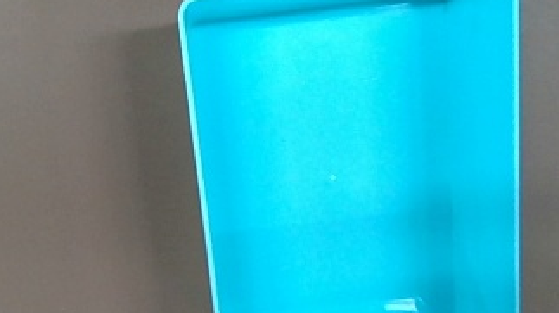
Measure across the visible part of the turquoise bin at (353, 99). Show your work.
Actual span ≈ 25.8 cm
Edge pixels: (200, 205), (518, 166)
Apparent span = √((518 - 200)² + (205 - 166)²) = 320 px
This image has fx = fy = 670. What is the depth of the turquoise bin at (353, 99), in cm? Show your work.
Distance from the camera = focal length × actual span / apparent span = 670 × 25.8 / 320 = 54.0 cm
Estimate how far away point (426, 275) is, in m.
0.620
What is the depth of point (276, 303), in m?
0.622
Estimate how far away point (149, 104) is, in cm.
57.7
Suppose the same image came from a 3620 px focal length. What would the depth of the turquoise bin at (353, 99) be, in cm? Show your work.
Distance from the camera = focal length × actual span / apparent span = 3620 × 25.8 / 320 = 291.9 cm
